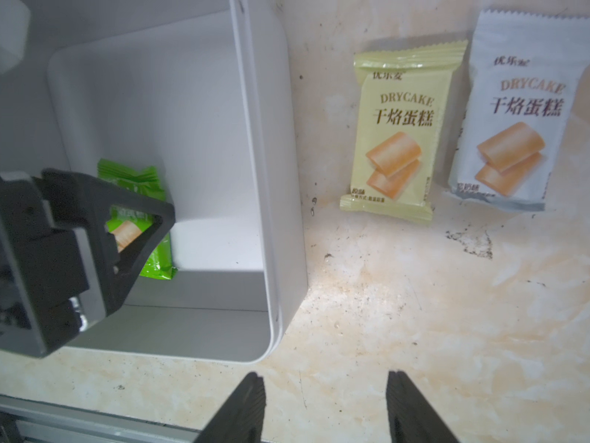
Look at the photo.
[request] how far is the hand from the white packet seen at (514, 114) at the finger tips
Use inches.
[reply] 5.5in
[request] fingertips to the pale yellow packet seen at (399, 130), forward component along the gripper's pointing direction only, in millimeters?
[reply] 78mm
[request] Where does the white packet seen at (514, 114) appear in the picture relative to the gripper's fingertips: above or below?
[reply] above
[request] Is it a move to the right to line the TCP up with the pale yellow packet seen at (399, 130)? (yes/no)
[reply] yes
